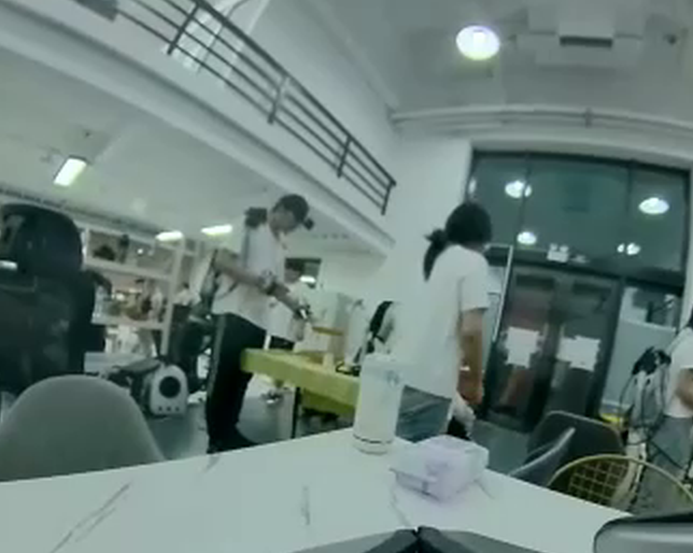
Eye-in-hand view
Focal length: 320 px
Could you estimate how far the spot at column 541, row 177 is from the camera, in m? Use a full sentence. The depth of the spot at column 541, row 177 is 4.745 meters.
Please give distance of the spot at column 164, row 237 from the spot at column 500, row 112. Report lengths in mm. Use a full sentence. Taking depth into account, the spot at column 164, row 237 and the spot at column 500, row 112 are 4838 millimeters apart.
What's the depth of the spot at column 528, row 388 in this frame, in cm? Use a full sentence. The range from the camera to the spot at column 528, row 388 is 396.9 centimeters.
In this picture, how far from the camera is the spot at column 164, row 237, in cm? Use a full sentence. The camera is separated from the spot at column 164, row 237 by 315.3 centimeters.
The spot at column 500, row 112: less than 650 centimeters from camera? yes
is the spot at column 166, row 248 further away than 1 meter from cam yes
